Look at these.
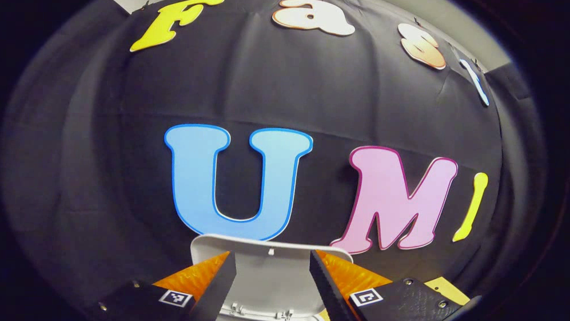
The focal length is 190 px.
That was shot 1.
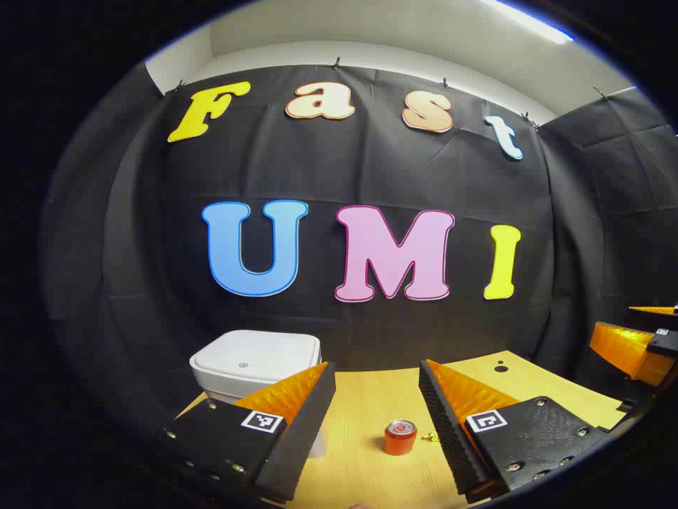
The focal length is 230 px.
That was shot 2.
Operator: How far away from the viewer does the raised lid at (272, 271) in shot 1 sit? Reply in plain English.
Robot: The raised lid at (272, 271) in shot 1 sits about 6.9 inches away.
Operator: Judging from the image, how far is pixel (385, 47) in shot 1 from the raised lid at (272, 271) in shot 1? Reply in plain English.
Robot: Close to 25.1 inches.
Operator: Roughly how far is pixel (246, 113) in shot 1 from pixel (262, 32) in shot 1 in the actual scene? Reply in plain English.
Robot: approx 10.9 inches
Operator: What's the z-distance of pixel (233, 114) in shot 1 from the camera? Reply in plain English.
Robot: The camera is 14.9 inches from pixel (233, 114) in shot 1.
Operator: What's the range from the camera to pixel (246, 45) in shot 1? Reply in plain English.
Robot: I'd estimate 14.8 inches.
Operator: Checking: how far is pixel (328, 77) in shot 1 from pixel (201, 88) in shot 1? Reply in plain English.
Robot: Somewhere around 11.8 inches.
